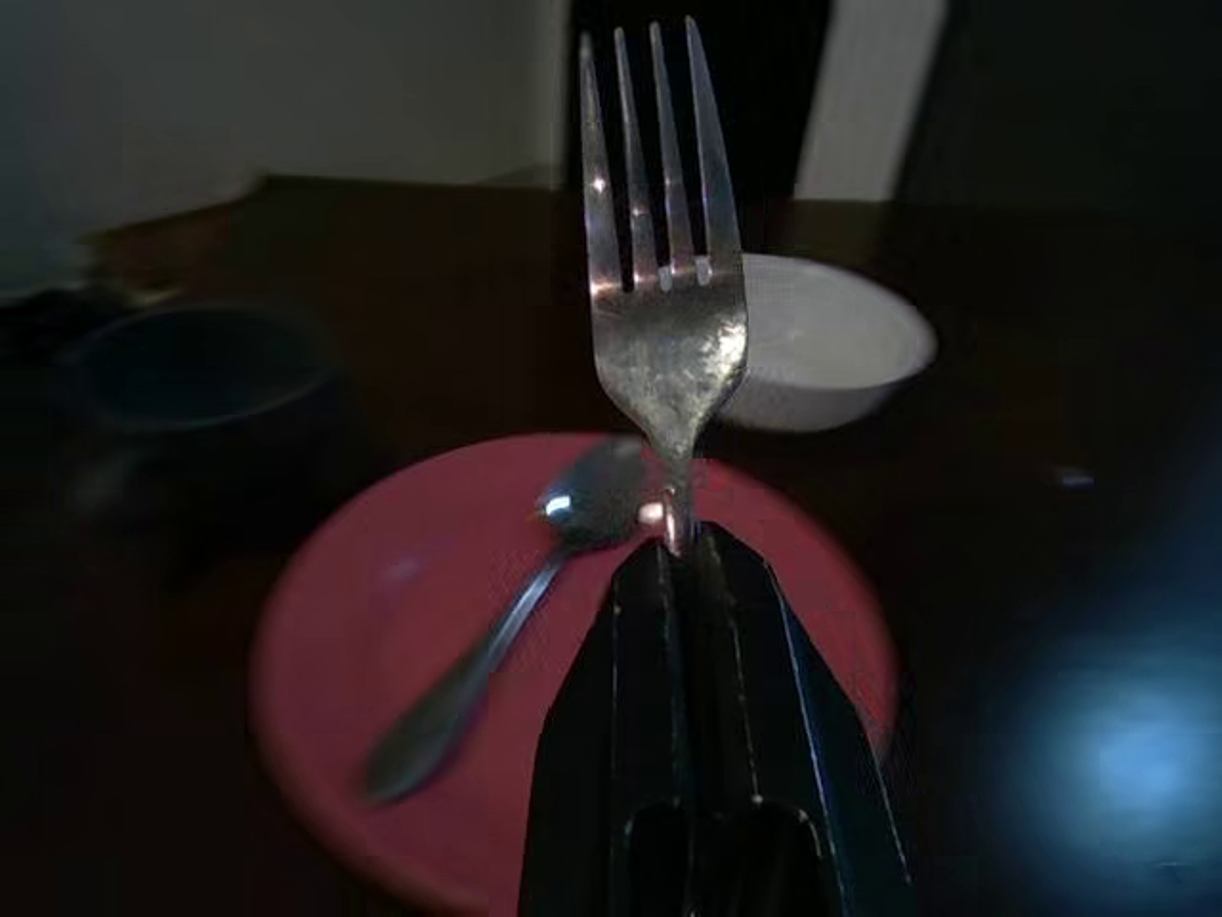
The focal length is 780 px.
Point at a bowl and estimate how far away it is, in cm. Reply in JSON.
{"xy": [837, 342], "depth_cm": 42.9}
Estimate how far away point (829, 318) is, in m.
0.437
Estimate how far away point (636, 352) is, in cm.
12.0
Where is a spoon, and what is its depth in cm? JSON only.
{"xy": [587, 507], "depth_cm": 30.2}
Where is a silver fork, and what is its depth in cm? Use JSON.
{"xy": [673, 329], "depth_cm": 12.1}
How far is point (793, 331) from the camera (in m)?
0.441
